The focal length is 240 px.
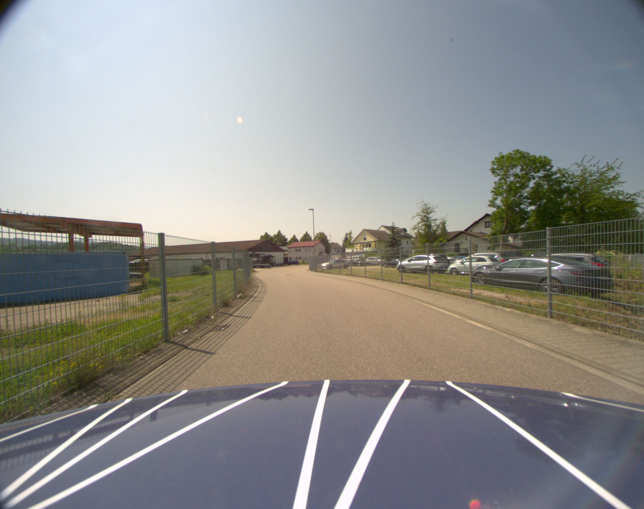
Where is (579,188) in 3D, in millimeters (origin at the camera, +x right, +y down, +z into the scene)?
(33728, -8600, 30623)

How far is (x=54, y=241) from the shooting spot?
2.74 m

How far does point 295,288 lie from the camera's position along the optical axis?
1348 cm

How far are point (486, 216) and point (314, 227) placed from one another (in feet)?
141

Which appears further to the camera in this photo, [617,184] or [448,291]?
[617,184]

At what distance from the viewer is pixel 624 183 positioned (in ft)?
93.3

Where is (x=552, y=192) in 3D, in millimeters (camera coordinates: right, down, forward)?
(31508, -8417, 31962)

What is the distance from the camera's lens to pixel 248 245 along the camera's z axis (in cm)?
5716

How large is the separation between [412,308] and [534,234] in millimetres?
37388

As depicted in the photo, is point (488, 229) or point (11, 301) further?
point (488, 229)

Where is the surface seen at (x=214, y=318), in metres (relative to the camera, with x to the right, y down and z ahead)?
(-2.94, 1.76, 6.52)

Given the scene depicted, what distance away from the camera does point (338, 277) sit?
19620mm

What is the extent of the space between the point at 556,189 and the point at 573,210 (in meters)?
3.39

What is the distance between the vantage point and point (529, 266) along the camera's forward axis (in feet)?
17.7

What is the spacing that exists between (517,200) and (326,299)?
1486 inches

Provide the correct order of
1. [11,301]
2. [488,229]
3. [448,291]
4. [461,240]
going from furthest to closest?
[488,229] → [461,240] → [11,301] → [448,291]

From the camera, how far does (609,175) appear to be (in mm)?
28612

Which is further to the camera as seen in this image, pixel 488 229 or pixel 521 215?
pixel 488 229

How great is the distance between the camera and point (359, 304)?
27.6 ft

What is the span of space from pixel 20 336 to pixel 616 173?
166 feet

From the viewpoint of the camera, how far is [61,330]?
240 inches

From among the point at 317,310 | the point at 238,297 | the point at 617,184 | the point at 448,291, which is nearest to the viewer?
the point at 317,310

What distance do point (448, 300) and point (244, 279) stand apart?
9.09 metres
